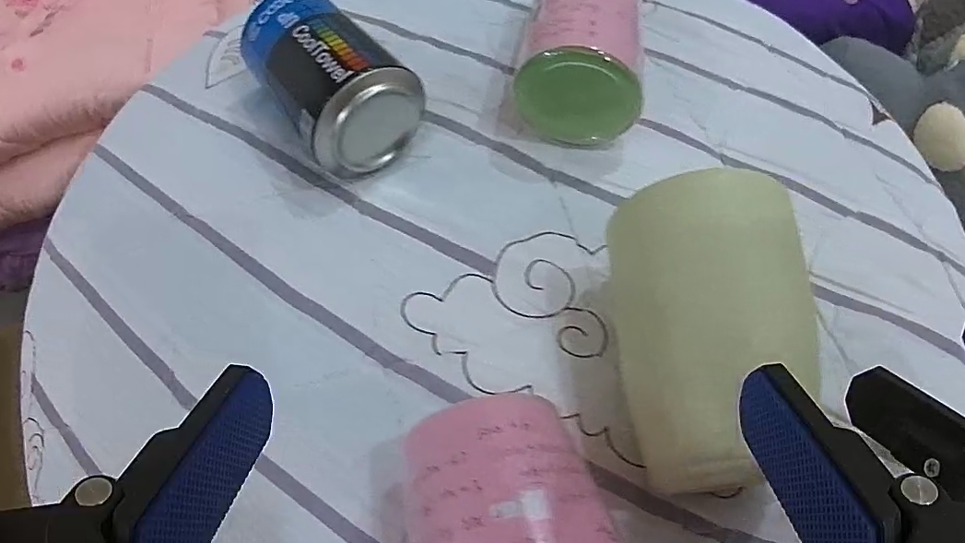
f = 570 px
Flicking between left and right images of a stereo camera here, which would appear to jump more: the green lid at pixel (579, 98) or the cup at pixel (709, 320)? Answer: The cup.
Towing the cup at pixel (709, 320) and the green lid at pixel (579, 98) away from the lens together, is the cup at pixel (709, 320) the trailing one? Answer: Yes.
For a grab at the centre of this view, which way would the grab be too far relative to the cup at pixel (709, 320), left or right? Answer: Left.
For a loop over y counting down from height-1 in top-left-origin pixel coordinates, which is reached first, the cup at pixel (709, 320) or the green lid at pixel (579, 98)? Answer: The cup.
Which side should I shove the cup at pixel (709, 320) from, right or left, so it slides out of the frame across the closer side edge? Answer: Left.
